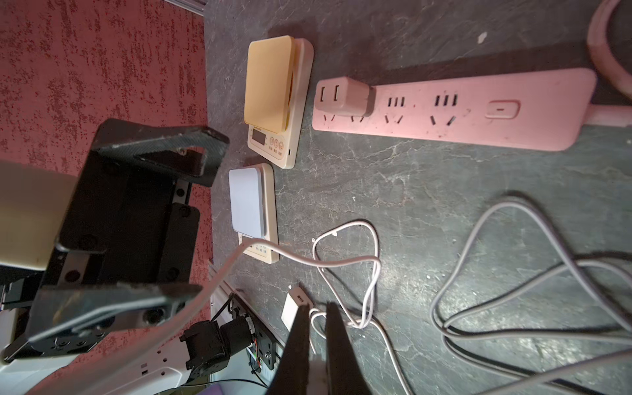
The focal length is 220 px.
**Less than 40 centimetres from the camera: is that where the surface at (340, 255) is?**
Yes

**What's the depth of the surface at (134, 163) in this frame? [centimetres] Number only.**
13.8

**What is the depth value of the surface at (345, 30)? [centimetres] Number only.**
27.2

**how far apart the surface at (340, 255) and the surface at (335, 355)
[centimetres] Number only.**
24.7

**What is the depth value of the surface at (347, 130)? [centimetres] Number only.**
24.8

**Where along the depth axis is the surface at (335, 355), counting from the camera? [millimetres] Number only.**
67

